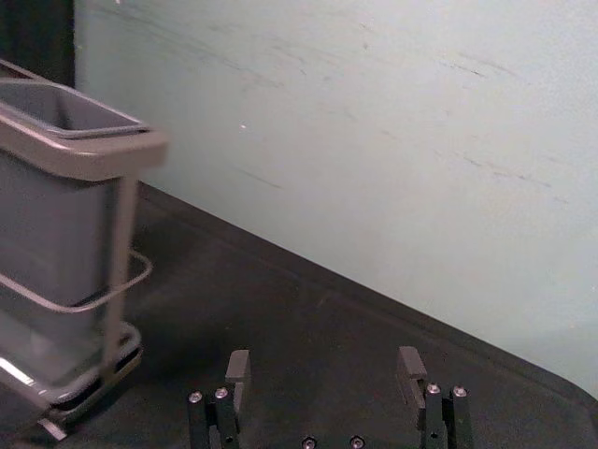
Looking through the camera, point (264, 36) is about 26.0 inches away.
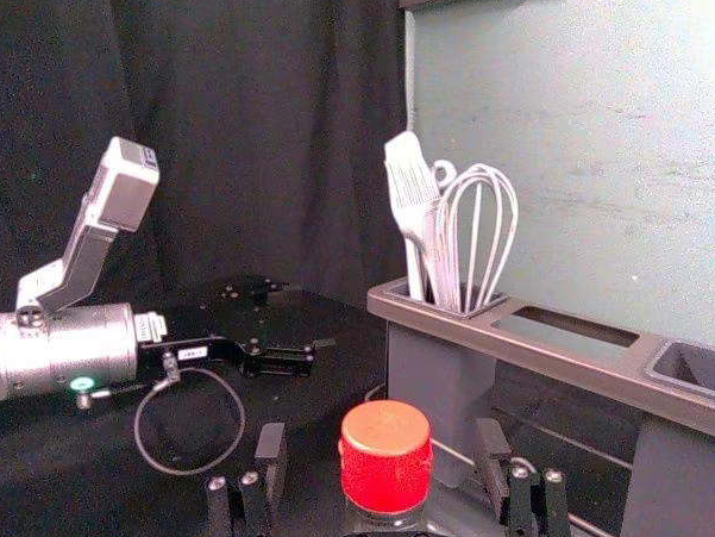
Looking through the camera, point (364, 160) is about 35.5 inches away.
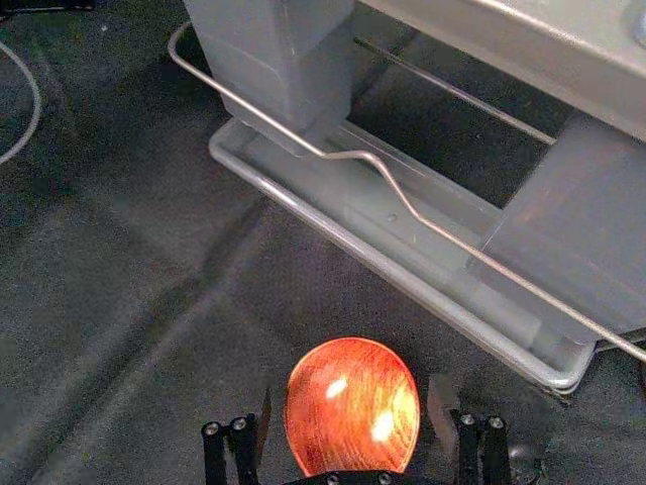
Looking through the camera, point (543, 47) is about 2.9 inches away.
